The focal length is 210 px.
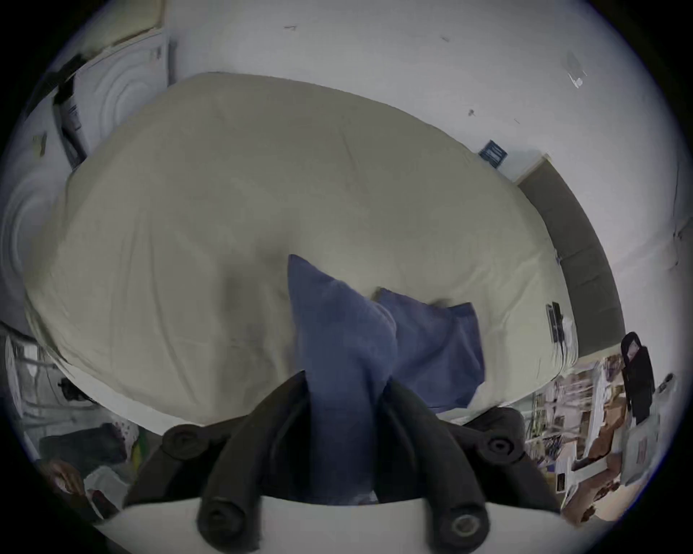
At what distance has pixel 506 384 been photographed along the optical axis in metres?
0.32

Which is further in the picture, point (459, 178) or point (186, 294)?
point (459, 178)

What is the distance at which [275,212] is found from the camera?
11.18 inches

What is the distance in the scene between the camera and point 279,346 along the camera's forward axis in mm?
222

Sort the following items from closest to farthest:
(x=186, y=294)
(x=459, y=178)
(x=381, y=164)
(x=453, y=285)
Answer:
(x=186, y=294) → (x=453, y=285) → (x=381, y=164) → (x=459, y=178)

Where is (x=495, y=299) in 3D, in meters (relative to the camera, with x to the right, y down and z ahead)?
(0.340, 0.051, 0.389)

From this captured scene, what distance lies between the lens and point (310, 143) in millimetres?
380

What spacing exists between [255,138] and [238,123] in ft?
0.32

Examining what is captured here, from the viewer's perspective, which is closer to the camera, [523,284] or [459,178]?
[523,284]

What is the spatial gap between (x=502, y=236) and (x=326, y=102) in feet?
2.40

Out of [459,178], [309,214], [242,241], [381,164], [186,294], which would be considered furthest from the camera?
[459,178]

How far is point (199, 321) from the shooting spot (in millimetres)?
199

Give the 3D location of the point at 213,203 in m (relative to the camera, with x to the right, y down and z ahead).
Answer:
(-0.204, -0.114, 0.257)

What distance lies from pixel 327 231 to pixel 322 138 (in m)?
0.27

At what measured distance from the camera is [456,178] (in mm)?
557

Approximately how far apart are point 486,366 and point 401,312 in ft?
0.78

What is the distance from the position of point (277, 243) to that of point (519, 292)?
0.62 m

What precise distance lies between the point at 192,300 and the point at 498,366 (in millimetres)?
548

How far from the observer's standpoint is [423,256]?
348 millimetres

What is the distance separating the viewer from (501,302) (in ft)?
1.30

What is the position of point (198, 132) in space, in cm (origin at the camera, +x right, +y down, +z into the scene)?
(-33.6, -32.9, 30.3)

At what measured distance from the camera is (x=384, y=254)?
0.32 metres

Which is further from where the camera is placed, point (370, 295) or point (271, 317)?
point (370, 295)
